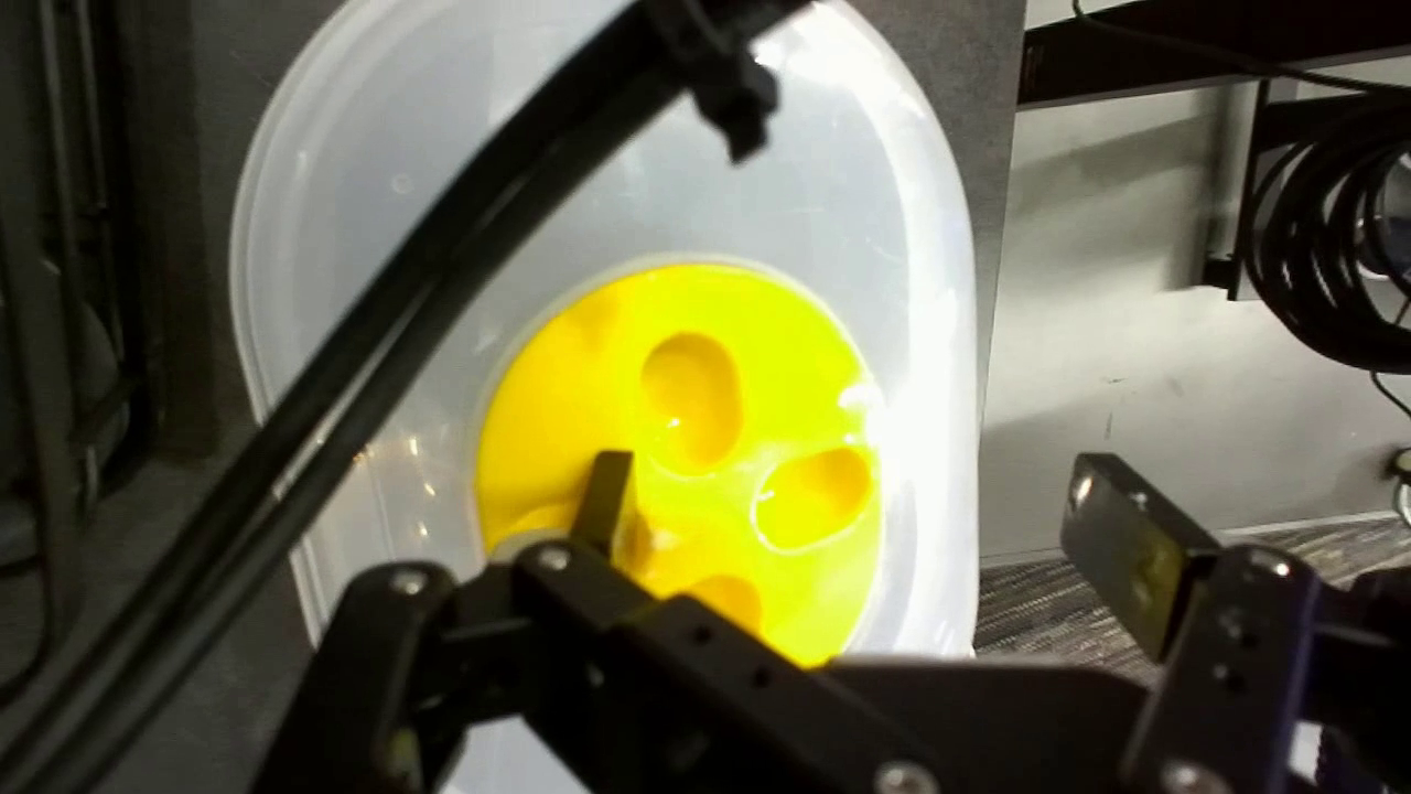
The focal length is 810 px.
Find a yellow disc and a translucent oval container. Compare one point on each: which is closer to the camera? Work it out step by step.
Yellow disc: pixel (698, 371), depth ≈ 17.8 cm
Translucent oval container: pixel (835, 213), depth ≈ 26.9 cm
Compare the depths: 17.8 < 26.9
Closer: yellow disc
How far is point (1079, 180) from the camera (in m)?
1.320
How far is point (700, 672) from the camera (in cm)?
8.5
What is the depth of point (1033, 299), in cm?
135.6
